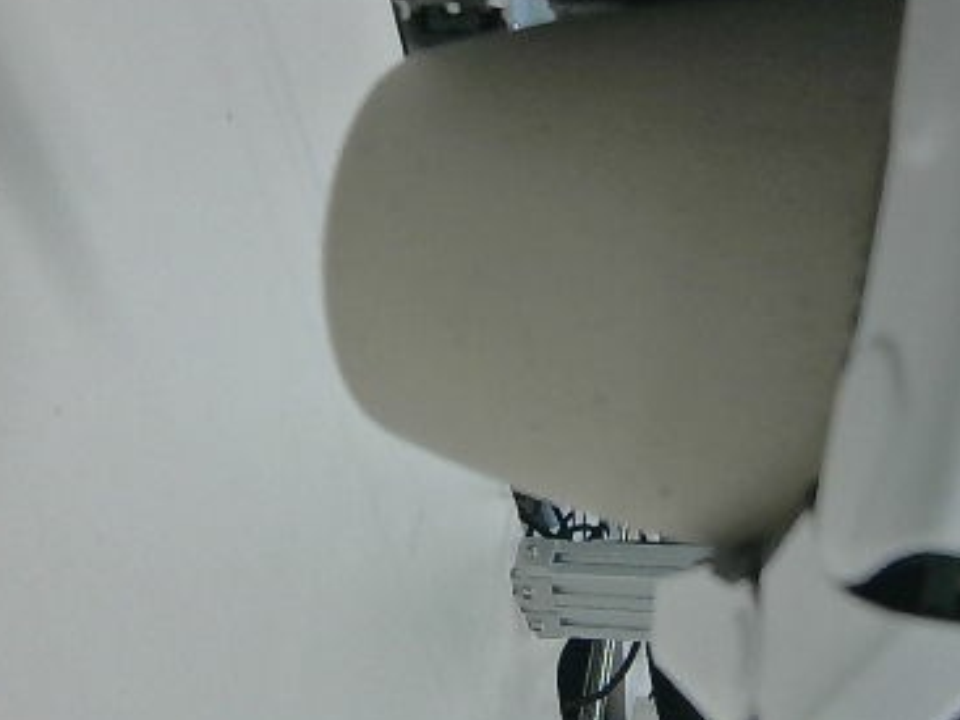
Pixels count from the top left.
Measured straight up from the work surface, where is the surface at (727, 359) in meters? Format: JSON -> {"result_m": 0.213}
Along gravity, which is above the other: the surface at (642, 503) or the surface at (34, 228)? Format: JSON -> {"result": "surface at (642, 503)"}
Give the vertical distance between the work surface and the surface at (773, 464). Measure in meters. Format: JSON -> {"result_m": 0.217}
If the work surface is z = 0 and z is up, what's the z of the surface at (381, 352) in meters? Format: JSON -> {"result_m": 0.174}
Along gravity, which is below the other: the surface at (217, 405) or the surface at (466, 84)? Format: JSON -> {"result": "surface at (217, 405)"}
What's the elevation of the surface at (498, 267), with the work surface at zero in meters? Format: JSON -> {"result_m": 0.190}
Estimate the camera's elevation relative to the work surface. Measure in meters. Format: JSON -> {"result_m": 0.227}
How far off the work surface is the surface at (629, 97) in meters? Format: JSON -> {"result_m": 0.203}
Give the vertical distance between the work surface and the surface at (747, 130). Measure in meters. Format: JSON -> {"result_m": 0.215}
